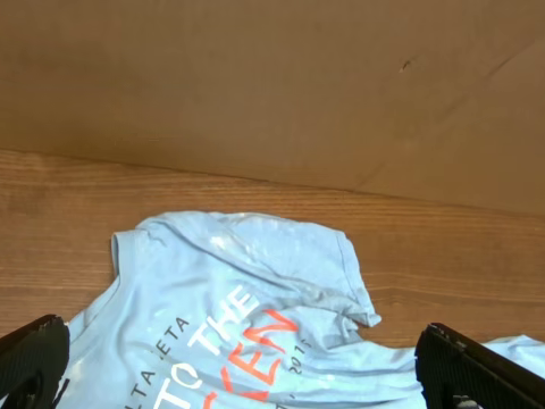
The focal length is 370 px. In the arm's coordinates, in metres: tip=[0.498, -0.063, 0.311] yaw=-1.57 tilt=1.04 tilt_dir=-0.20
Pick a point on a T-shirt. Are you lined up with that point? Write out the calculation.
T-shirt: pixel (217, 330)
Spot straight below the gripper: (136, 404)
Gap right in the image ≈ 0.075 m
Gap up in the image ≈ 0.075 m
Image right, in the arm's axes = (cos(yaw), sin(yaw)) = (cos(-1.57), sin(-1.57)) = (0.001, -1.000)
Image up, in the arm's axes = (-sin(yaw), cos(yaw)) = (1.000, 0.001)
Move = gap right × image right + gap up × image up = 0.075 × (0.001, -1.000) + 0.075 × (1.000, 0.001) = (0.075, -0.075) m
Target = tip + move = (0.498, -0.063) + (0.075, -0.075) = (0.573, -0.138) m
Distance to move = √(0.075² + (-0.075)²) = 0.106 m
Lined up (within 0.02 m)? 0.106 ≥ 0.02, so no
